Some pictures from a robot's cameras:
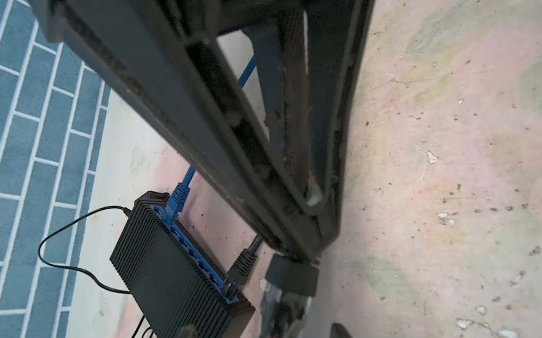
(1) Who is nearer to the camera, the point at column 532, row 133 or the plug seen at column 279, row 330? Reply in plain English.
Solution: Closer: the plug seen at column 279, row 330
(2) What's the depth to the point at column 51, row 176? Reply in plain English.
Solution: Around 19.5 in.
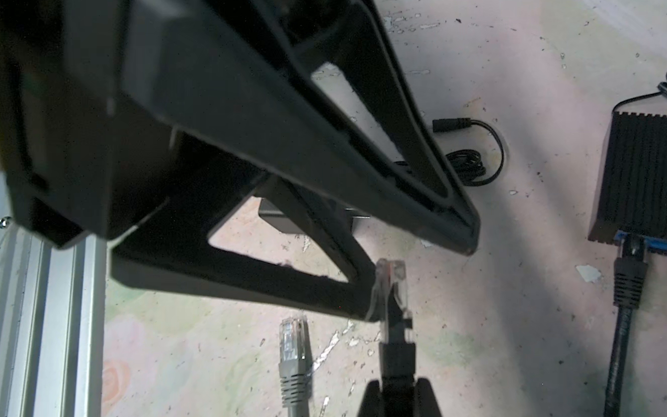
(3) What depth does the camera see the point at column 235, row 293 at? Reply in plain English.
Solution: The camera is 4.2 in from the point at column 235, row 293.
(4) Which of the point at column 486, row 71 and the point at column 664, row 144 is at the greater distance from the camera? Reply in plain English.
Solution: The point at column 486, row 71.
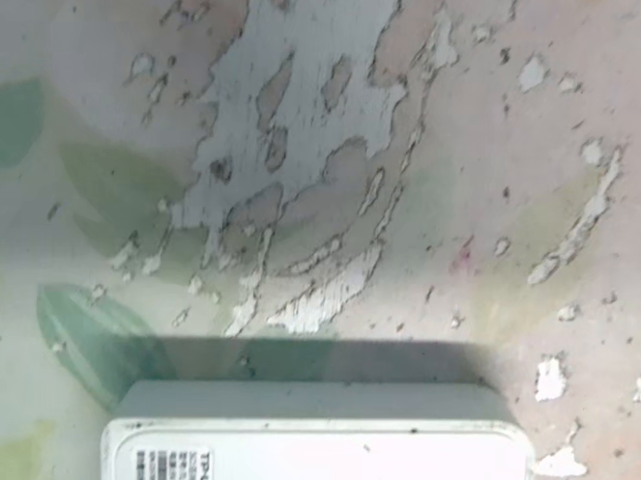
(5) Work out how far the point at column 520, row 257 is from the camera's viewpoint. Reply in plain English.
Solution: The depth is 6.8 in.
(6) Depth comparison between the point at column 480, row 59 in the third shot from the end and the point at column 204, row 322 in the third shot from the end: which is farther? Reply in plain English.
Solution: The more distant is the point at column 204, row 322 in the third shot from the end.
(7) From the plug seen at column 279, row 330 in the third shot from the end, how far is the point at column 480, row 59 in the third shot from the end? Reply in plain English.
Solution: Looks like 6.6 in.
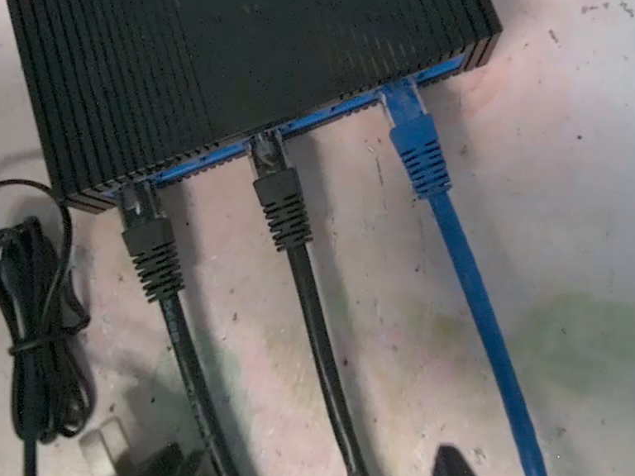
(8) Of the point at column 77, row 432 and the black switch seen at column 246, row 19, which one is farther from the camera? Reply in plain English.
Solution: The point at column 77, row 432 is the farther one.
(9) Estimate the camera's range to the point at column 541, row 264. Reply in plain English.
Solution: Approximately 7.2 in.
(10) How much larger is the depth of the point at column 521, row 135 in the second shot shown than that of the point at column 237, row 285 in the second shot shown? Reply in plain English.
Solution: About 4.2 in.
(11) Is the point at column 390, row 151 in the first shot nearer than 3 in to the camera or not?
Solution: no
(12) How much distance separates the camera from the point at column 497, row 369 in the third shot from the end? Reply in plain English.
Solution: Estimated at 6.7 in.
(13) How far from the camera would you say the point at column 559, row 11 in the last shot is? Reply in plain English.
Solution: Maybe 7.3 in.
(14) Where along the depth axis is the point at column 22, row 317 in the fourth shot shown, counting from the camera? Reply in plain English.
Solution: 7.1 in, roughly.
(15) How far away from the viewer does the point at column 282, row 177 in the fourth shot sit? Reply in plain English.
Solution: Maybe 6.7 in.
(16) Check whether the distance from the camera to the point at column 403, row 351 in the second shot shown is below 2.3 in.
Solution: no
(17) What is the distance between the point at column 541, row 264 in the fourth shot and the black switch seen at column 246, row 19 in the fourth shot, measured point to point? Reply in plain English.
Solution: Close to 4.6 in.
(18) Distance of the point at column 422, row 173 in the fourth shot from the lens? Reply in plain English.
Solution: That's 6.6 in.
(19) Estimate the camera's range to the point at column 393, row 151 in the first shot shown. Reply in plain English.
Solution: Maybe 7.3 in.
